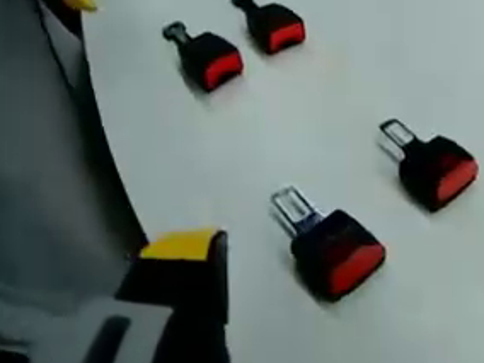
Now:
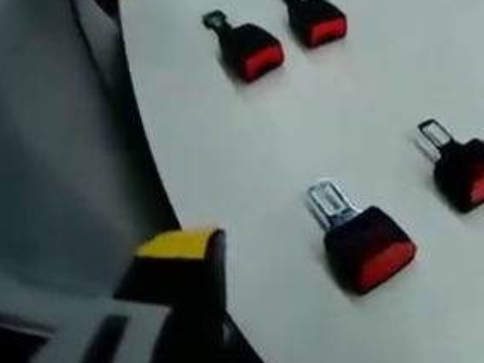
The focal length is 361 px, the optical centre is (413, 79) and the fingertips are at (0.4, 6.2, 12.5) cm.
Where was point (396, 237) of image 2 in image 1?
[364, 240]
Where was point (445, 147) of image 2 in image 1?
[409, 146]
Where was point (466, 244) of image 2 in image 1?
[436, 243]
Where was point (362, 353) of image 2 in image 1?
[338, 360]
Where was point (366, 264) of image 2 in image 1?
[336, 270]
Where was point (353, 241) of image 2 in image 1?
[321, 246]
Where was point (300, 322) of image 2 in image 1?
[274, 331]
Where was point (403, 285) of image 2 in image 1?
[375, 289]
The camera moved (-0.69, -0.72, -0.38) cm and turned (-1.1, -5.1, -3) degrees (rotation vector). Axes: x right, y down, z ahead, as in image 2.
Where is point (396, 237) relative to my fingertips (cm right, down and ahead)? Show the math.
Match in image 1: (364, 240)
Lens distortion: too large to triangulate
Estimated depth ≈ 22.1 cm
Right of the camera ≈ -1.1 cm
Down from the camera ≈ 10.4 cm
Offset = (right, down, depth) - fingertips = (-1.1, 10.4, 22.1) - (0.4, 6.2, 12.5) = (-1.5, 4.2, 9.6) cm
Between the fingers? no
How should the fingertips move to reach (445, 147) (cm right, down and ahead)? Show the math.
Match in image 1: (409, 146)
Lens distortion: small
With the camera's turn undone = (409, 146) rotated by (1.1, 5.1, 3) degrees = (438, 140)
Disparity in x = 438 - 445 = -7 px, too small to triangulate
Estimated depth ≈ 29.9 cm
Right of the camera = (x - centre x) * depth / focal length = (445 - 413) * 29.9 / 361 = 2.7 cm
Down from the camera = (y - centre y) * depth / focal length = (147 - 79) * 29.9 / 361 = 5.6 cm
Offset = (right, down, depth) - fingertips = (2.7, 5.6, 29.9) - (0.4, 6.2, 12.5) = (2.3, -0.6, 17.4) cm
Between the fingers? no
